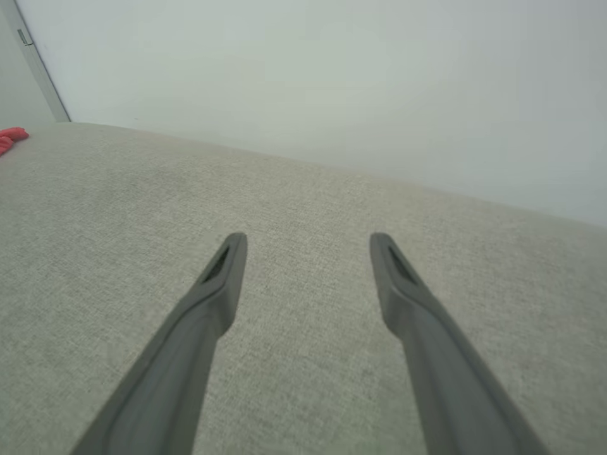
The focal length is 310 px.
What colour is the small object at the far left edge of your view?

It is red.

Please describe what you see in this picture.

My two dark gripper fingers reach out over a mostly empty, greyish speckled surface, with a pale wall behind it and a small bright object at the left edge.

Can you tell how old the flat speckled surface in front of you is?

No, I can't tell its age from this photo.

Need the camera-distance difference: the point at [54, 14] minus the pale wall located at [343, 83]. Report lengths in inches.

7.4 inches farther.

